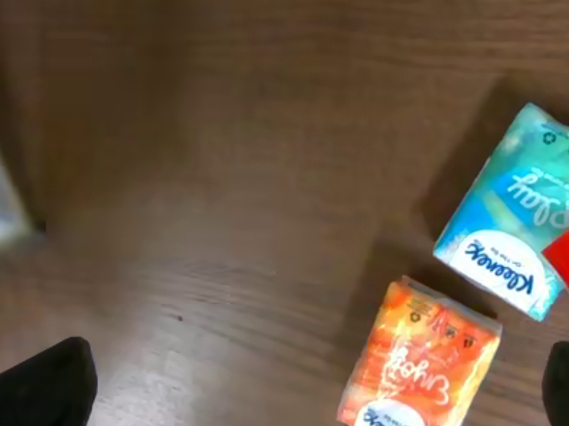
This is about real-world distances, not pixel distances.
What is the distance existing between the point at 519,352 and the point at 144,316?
22.7cm

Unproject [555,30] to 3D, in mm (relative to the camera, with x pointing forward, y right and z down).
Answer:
(195, 121, -81)

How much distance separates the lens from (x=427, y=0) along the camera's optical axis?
0.220 metres

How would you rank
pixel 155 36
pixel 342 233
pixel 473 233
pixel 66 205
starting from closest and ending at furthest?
pixel 473 233
pixel 342 233
pixel 155 36
pixel 66 205

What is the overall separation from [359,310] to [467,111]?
0.377ft

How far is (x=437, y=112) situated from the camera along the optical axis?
0.222 metres

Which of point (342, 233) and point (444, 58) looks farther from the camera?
point (342, 233)

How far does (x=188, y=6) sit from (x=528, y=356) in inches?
10.63

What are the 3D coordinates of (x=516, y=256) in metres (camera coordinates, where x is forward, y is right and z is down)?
(0.181, 0.093, 0.017)

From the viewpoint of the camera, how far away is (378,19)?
9.14 inches

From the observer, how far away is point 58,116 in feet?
1.132

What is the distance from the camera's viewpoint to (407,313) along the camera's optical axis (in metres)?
0.206

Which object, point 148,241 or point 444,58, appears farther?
point 148,241

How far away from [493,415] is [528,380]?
24 millimetres

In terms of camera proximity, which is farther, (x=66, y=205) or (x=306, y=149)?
(x=66, y=205)

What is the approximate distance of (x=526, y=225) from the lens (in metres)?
0.178

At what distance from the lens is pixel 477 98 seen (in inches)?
8.36

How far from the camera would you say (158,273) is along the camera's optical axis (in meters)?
0.309

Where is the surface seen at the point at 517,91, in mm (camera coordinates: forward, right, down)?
(204, 107, -56)

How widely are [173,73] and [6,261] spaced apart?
21.1cm

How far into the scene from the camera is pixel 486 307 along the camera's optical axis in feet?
0.710

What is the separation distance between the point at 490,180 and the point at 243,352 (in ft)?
0.568

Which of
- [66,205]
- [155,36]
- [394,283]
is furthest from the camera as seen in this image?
[66,205]
